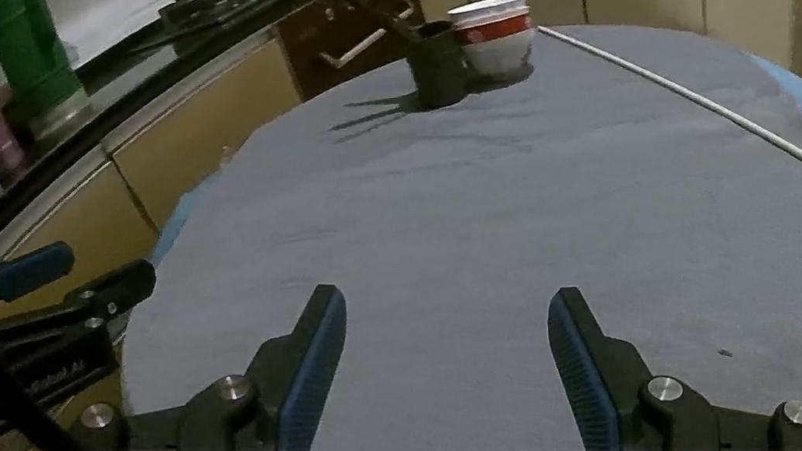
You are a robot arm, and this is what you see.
closer to camera: the long white stick or the dark cup? The long white stick is the nearer one.
Any idea how wide the dark cup is in cm? 7.2 cm or so.
